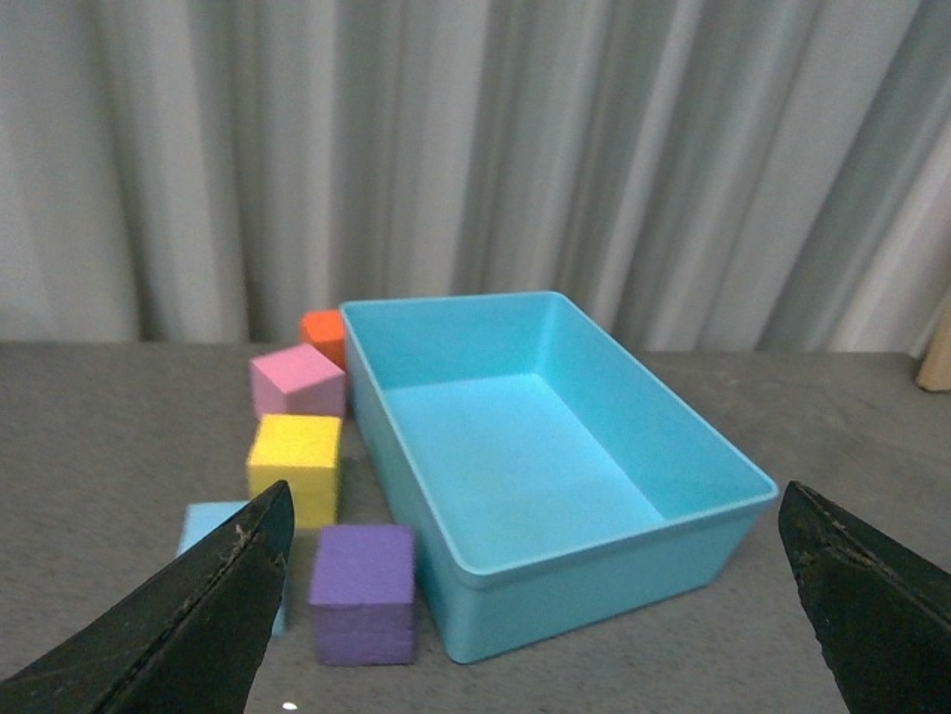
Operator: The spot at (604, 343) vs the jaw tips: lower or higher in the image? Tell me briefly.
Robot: The spot at (604, 343) is higher in the image.
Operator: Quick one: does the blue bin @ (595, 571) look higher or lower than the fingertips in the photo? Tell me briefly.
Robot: In the photo, the blue bin @ (595, 571) appears lower than the fingertips.
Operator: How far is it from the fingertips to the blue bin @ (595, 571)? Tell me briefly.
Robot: The blue bin @ (595, 571) sits 0.268 m from the gripper's fingertips.
